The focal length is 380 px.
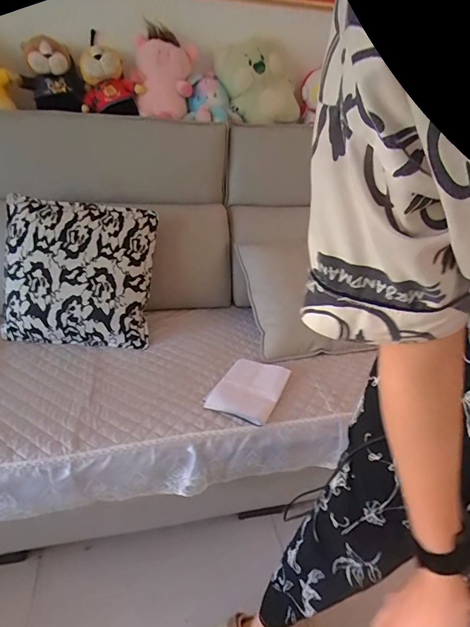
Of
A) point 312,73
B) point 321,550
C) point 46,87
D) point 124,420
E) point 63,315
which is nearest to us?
point 321,550

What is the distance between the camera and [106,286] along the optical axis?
102.0 centimetres

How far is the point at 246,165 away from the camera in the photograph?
4.119 ft

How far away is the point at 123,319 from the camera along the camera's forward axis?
41.01 inches

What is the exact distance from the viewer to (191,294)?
1197 mm

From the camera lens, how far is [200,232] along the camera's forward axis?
3.984 ft

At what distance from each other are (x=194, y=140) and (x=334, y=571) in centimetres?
114.5

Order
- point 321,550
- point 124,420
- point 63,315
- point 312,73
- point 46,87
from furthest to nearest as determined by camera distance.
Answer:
point 312,73 > point 46,87 > point 63,315 > point 124,420 > point 321,550

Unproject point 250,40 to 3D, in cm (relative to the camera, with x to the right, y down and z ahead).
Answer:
(4.8, -84.0, 117.2)

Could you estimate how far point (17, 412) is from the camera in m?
0.82

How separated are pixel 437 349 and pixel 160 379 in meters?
0.76

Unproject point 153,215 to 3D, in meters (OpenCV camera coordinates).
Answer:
(-0.239, -0.288, 1.122)

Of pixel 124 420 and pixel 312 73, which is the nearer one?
pixel 124 420

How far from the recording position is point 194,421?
2.720ft

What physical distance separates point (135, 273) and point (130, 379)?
0.30 metres

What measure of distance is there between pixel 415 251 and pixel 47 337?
1.05m

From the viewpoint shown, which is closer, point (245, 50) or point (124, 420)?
point (124, 420)

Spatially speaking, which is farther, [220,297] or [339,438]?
[220,297]

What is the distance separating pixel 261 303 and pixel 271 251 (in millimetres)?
175

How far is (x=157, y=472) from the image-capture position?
0.78 m

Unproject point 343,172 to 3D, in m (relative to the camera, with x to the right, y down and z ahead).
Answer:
(0.064, -0.083, 0.225)

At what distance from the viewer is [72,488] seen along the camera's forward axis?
744 mm

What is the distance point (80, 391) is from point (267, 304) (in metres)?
0.53
